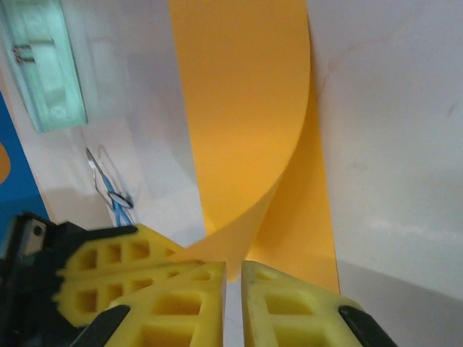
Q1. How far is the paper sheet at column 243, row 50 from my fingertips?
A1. 10.7 centimetres.

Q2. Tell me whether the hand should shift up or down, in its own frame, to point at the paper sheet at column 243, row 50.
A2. Up.

